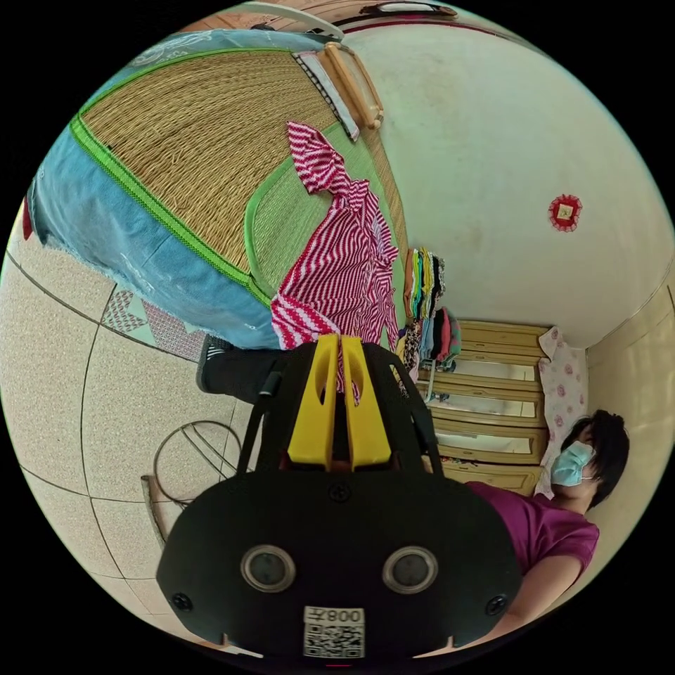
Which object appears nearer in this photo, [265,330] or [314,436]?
[314,436]

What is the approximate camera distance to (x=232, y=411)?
2.864ft

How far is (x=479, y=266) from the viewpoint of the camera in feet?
4.475

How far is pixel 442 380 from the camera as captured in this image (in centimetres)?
211.9

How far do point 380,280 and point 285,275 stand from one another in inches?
21.87

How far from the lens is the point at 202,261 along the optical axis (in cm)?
18.5

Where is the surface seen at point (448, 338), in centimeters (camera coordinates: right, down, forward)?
(104.4, -5.2, 173.9)

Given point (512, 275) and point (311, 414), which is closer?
point (311, 414)

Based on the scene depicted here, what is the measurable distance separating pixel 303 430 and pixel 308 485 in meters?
0.023

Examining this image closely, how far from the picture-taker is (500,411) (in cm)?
171.7

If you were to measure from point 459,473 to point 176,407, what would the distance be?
251.8 cm

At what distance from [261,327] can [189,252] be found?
0.570ft

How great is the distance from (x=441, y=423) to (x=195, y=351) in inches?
92.39

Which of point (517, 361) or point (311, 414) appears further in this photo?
point (517, 361)

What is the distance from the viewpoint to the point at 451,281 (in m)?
1.677

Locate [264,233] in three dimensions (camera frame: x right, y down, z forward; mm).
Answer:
(-110, -160, 246)

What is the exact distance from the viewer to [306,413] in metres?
0.076

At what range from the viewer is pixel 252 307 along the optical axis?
0.894 ft

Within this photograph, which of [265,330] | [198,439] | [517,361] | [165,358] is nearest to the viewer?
[265,330]

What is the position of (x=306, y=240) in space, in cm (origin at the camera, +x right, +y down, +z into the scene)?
(-6.6, -19.7, 34.4)

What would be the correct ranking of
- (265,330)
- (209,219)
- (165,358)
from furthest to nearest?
(165,358) → (265,330) → (209,219)

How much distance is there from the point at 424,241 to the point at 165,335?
5.552ft

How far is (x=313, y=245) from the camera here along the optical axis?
0.354 meters
